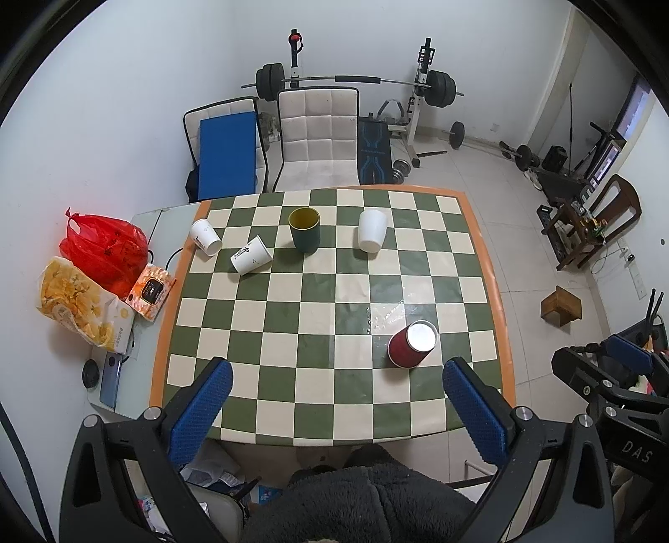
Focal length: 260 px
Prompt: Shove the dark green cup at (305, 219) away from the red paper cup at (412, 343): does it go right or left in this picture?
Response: left

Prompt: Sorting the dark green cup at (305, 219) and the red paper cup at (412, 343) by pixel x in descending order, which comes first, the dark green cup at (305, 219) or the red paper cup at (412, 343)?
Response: the red paper cup

